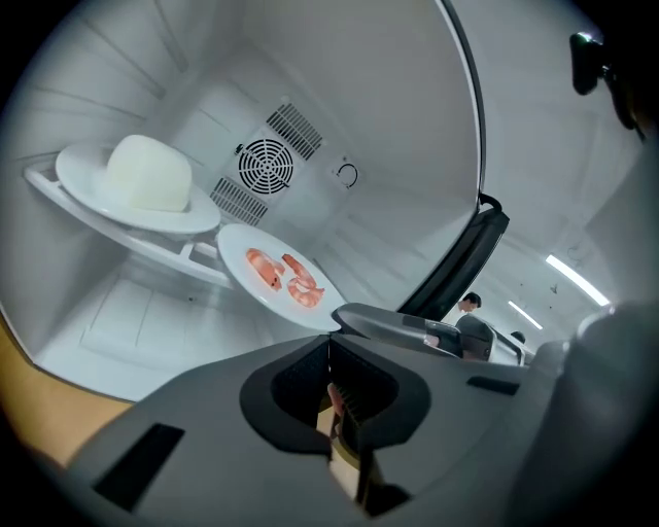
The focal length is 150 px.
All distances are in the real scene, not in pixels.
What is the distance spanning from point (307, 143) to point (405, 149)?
14.4 centimetres

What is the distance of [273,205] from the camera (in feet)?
0.787

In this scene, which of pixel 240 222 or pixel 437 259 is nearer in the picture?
pixel 437 259

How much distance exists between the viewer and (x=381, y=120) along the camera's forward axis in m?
0.146

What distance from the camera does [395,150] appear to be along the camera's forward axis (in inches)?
7.04

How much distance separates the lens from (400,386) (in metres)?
0.049

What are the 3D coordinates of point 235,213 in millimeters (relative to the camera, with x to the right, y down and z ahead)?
(-143, -73, 220)

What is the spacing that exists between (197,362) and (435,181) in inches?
16.14

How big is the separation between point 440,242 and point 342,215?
0.185 m

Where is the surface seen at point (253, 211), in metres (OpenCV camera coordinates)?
(-0.117, -0.078, 0.232)

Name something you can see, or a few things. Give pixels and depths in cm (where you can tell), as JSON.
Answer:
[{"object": "shrimp plate", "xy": [279, 277]}, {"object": "fan vent", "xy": [266, 166], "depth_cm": 19.9}]

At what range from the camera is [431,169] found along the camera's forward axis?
0.530ft

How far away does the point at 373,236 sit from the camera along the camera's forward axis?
9.89 inches

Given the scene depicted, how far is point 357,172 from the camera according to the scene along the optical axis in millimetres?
274

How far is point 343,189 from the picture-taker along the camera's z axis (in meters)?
0.283

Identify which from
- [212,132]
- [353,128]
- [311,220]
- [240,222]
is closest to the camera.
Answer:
[212,132]

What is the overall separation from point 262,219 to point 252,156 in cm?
10.0

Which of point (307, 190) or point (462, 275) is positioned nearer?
point (462, 275)
